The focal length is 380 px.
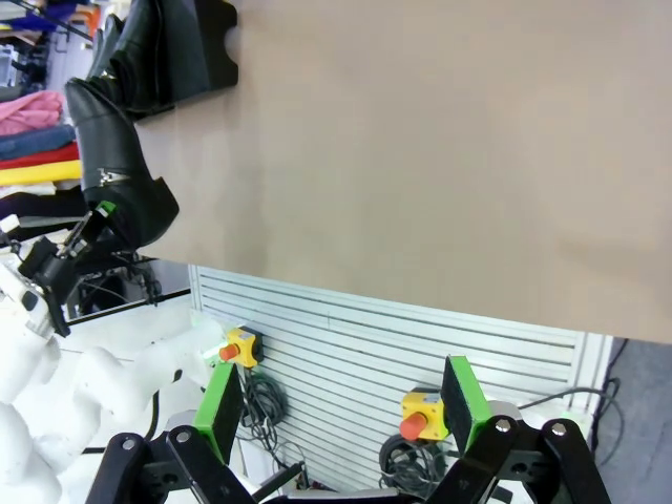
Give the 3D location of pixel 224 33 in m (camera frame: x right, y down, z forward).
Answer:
(-0.195, -0.397, 0.569)

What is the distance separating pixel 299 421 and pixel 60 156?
1.618 metres

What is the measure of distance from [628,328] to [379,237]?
0.337m

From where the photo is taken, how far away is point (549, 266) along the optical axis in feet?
1.246

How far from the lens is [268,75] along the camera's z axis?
56.9cm

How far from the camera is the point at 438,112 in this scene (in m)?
0.422

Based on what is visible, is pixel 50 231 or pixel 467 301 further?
pixel 50 231

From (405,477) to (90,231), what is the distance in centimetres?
72.8

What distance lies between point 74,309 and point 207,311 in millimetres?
2608

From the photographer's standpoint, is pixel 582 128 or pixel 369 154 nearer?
pixel 582 128

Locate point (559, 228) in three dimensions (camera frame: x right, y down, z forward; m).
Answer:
(0.243, -0.034, 0.365)

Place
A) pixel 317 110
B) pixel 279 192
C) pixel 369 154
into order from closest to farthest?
1. pixel 369 154
2. pixel 317 110
3. pixel 279 192

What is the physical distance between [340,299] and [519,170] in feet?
1.480

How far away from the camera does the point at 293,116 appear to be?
55.6 cm

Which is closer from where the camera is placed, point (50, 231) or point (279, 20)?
point (279, 20)

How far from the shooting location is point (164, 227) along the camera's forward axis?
502 mm

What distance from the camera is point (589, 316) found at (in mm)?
359

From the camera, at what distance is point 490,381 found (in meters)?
0.582

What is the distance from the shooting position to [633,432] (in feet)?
3.210

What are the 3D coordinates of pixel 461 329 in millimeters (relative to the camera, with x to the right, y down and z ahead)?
(209, 116, 602)

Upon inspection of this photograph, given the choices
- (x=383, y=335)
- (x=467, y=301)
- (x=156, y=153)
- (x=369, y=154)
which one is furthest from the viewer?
(x=156, y=153)

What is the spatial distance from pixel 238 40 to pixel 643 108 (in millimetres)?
628

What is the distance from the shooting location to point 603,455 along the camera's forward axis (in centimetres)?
101.6
